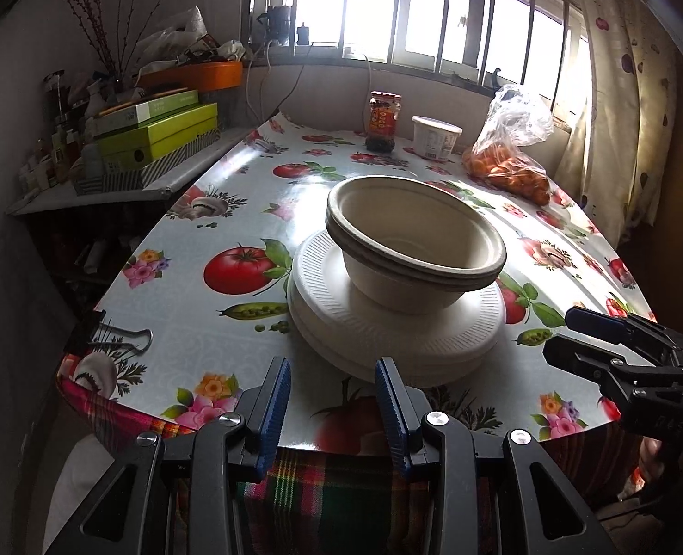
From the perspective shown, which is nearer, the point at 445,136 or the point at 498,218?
the point at 498,218

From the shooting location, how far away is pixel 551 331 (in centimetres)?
22.2

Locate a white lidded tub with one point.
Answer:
(436, 138)

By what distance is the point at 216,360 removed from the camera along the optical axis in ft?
0.576

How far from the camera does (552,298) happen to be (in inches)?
10.34

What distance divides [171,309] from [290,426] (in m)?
0.139

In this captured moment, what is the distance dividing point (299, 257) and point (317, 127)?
2.228ft

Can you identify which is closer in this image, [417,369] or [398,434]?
[398,434]

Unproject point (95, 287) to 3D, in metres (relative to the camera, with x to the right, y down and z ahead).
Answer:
(-0.757, 0.019, 0.631)

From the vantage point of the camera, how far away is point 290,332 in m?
0.201

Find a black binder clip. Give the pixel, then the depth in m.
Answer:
[115, 339], 0.173 m

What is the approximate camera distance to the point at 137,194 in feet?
1.286

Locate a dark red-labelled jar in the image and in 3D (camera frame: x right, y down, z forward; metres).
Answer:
(382,121), at (0.089, -0.331, 0.537)

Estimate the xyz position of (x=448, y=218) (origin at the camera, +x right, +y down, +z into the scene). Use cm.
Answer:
(9.3, -5.2, 23.1)

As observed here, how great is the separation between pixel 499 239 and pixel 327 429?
17.4cm

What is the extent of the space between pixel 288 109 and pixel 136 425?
0.830 metres

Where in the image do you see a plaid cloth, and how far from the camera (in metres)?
[314, 487], 0.120 metres

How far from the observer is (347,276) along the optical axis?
0.729 ft

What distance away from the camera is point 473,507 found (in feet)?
0.134

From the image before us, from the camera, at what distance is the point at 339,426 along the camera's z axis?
0.150m

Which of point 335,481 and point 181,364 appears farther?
point 181,364
